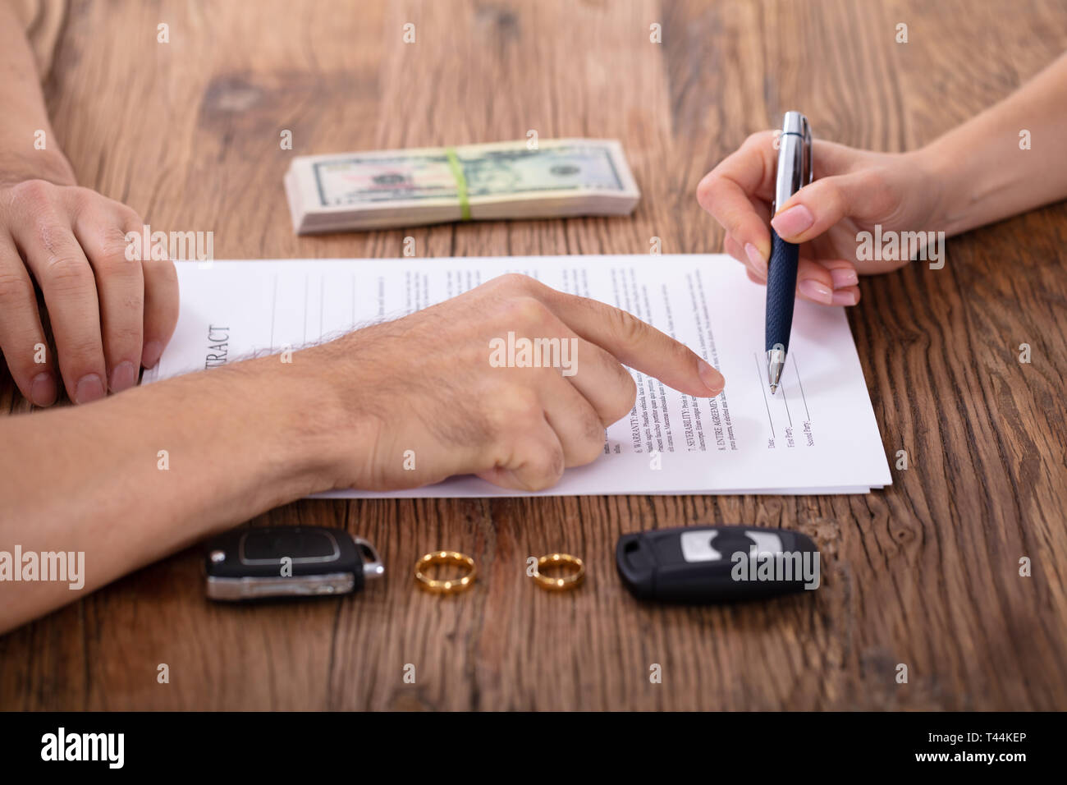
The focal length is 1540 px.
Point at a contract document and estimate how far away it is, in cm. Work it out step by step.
Location: (661, 415)
Edges: (180, 286), (874, 420)
Span in the image = sqrt((874 - 180)^2 + (420 - 286)^2) = 707 px
Physical span: about 28.8 cm
Depth = focal length * physical span / span in the image = 1540 * 28.8 / 707 = 62.7 cm
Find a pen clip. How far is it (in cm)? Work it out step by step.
Location: (793, 158)
Edges: (776, 212), (799, 112)
Span in the image = sqrt((799 - 776)^2 + (212 - 112)^2) = 103 px
Physical span: about 4.2 cm
Depth = focal length * physical span / span in the image = 1540 * 4.2 / 103 = 62.8 cm
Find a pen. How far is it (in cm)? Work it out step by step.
Location: (783, 249)
Edges: (772, 394), (796, 112)
Span in the image = sqrt((796 - 772)^2 + (394 - 112)^2) = 283 px
Physical span: about 11.6 cm
Depth = focal length * physical span / span in the image = 1540 * 11.6 / 283 = 63.1 cm
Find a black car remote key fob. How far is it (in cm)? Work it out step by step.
Location: (717, 563)
Edges: (617, 565), (817, 563)
Span in the image = sqrt((817 - 617)^2 + (565 - 563)^2) = 200 px
Physical span: about 6.9 cm
Depth = focal length * physical span / span in the image = 1540 * 6.9 / 200 = 53.1 cm
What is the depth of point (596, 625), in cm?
52.5
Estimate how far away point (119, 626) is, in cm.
51.8
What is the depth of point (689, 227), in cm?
70.2
